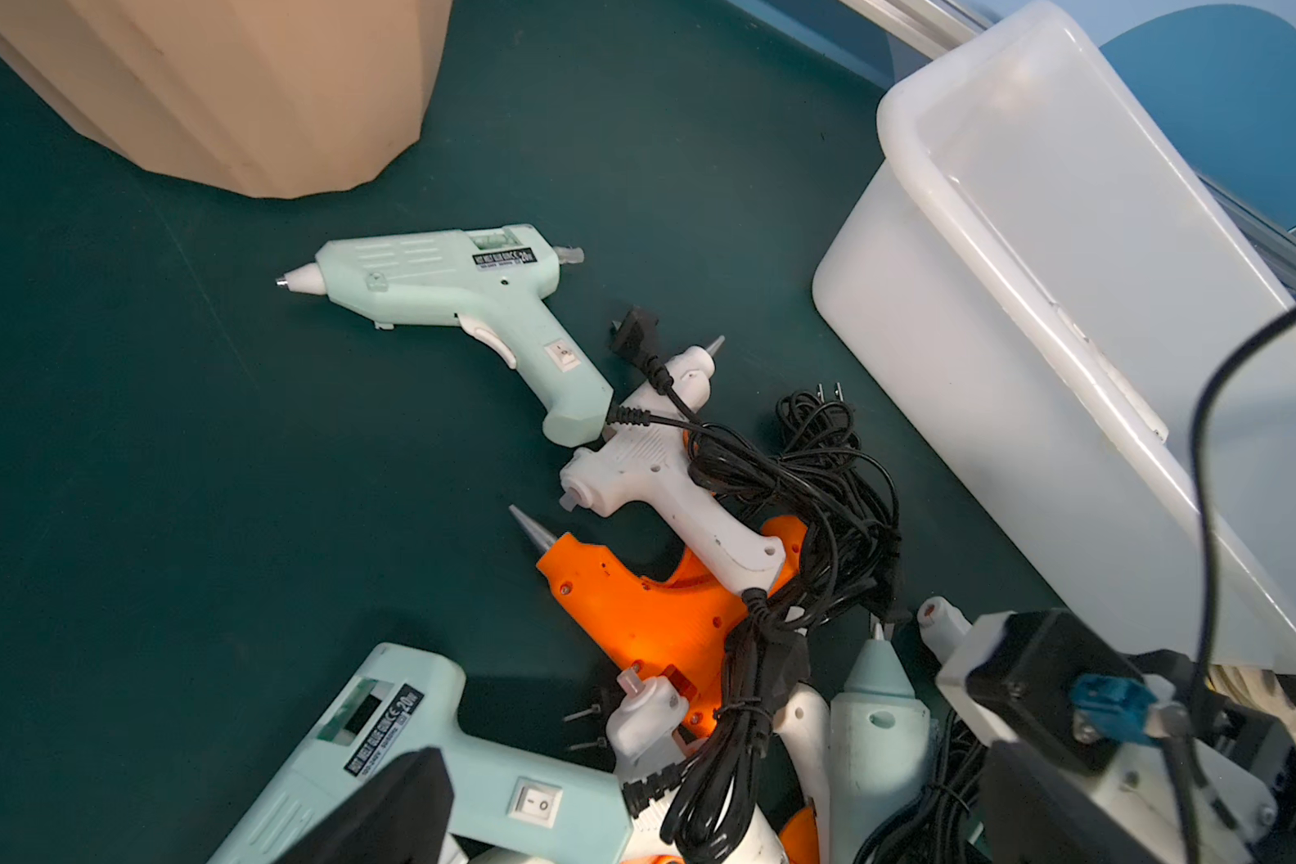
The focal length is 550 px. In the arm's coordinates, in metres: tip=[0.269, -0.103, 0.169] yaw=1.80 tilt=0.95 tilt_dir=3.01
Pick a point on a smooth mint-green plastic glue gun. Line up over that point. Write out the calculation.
Smooth mint-green plastic glue gun: at (488, 779)
Spot straight below the gripper: (552, 718)
Error right in the image ≈ -0.025 m
Error up in the image ≈ -0.015 m
Image right, in the arm's axes = (cos(yaw), sin(yaw)) = (cos(1.80), sin(1.80)) = (-0.227, 0.974)
Image up, in the arm's axes = (-sin(yaw), cos(yaw)) = (-0.974, -0.227)
Move = error right × image right + error up × image up = -0.025 × (-0.227, 0.974) + (-0.015) × (-0.974, -0.227) = (0.020, -0.021) m
Goal = tip + move = (0.269, -0.103) + (0.020, -0.021) = (0.289, -0.124) m
Length of the move = √(0.020² + (-0.021)²) = 0.029 m
Lined up to begin with (within 0.02 m)? 0.029 ≥ 0.02, so no
